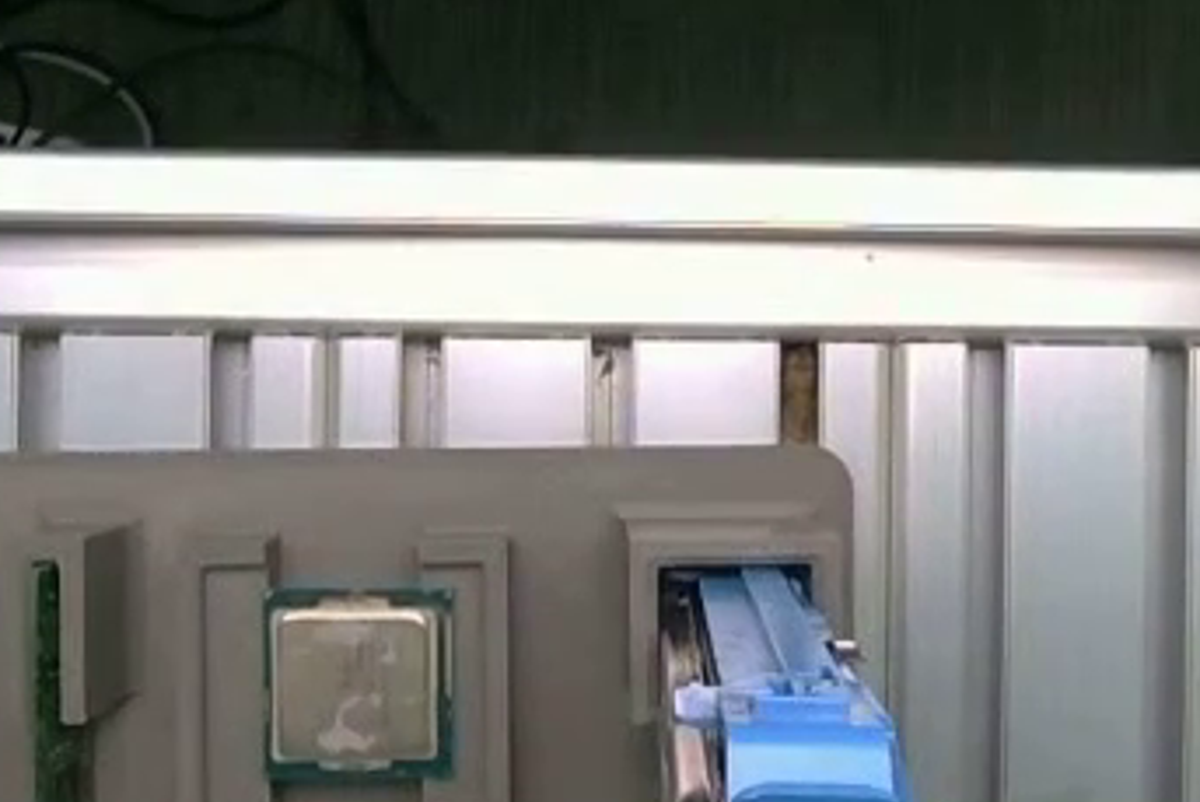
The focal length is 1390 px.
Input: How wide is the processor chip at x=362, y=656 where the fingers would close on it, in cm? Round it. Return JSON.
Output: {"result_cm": 3}
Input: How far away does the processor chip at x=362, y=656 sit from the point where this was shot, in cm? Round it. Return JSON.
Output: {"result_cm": 27}
